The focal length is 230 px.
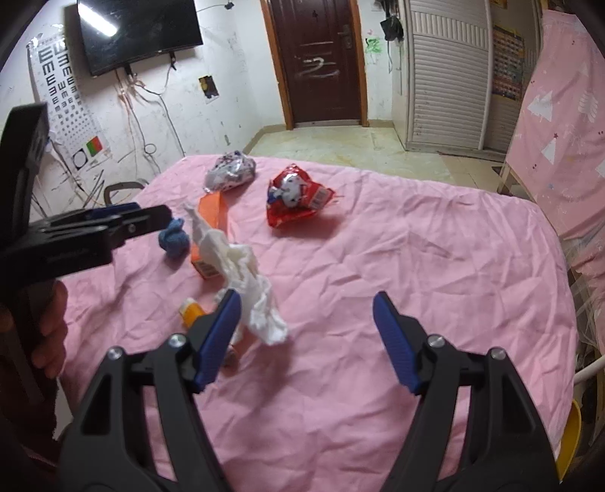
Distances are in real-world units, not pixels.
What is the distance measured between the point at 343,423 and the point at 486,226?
0.646ft

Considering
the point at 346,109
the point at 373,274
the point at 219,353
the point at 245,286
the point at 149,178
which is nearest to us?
the point at 219,353

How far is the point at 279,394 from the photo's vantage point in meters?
0.113

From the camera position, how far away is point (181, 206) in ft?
0.865

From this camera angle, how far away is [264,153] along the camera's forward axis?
211.0cm

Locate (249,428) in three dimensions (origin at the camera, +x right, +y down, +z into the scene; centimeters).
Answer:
(-3.3, 10.9, 9.7)

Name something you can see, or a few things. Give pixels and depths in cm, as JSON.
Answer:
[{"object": "red bag", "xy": [297, 196], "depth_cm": 20.4}, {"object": "small orange bottle", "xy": [191, 310], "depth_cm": 14.4}, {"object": "white tissue", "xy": [246, 276], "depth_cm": 13.4}]

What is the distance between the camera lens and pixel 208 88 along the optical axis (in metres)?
1.416

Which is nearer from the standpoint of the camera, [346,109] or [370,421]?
[370,421]

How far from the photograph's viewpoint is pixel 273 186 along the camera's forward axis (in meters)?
0.218

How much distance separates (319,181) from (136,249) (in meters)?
0.228

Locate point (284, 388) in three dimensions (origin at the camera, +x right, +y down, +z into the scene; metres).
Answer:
(-0.013, 0.087, 0.115)

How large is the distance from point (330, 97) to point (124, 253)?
2.499 metres

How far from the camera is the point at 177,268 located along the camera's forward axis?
7.58 inches

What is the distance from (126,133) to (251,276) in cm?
121.5

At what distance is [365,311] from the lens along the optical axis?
0.475 feet

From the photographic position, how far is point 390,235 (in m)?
0.186

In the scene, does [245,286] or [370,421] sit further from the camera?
[245,286]
